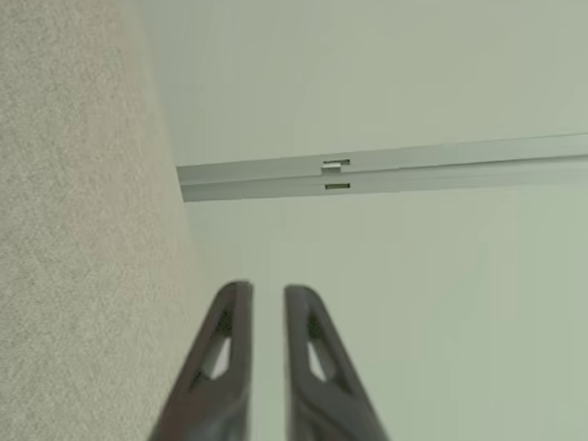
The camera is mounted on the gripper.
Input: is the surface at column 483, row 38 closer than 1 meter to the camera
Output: Yes
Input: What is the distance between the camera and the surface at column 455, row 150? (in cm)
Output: That's 76.7 centimeters.
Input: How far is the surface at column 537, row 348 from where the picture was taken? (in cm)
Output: 94.0 centimeters from the camera.
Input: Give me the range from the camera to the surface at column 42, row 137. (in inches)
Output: 9.0 inches or so.
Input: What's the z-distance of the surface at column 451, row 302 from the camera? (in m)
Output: Approximately 0.899 meters.
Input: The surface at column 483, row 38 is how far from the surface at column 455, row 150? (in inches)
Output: About 5.3 inches, straight-line.
